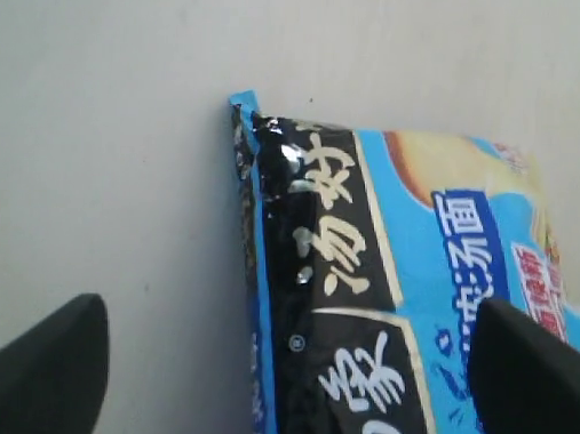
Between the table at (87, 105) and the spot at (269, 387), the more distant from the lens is the table at (87, 105).
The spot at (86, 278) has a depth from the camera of 19.4 cm.
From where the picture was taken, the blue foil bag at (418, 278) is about 18.8 cm away.
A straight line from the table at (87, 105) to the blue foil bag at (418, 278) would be 12.8 cm long.
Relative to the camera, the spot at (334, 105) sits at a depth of 25.1 cm.
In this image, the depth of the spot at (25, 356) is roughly 9.0 cm.
